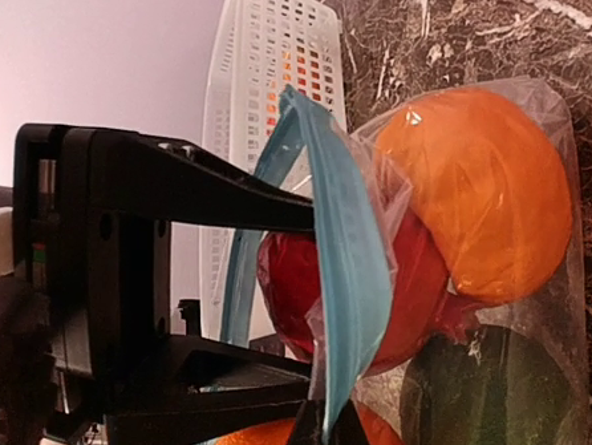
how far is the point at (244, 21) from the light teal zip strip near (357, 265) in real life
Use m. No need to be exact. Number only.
0.30

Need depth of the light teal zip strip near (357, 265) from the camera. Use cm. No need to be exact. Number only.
9

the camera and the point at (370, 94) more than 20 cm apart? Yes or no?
Yes

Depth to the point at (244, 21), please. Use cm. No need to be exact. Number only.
33

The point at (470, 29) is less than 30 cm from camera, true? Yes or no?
Yes

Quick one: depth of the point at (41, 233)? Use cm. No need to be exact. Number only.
11

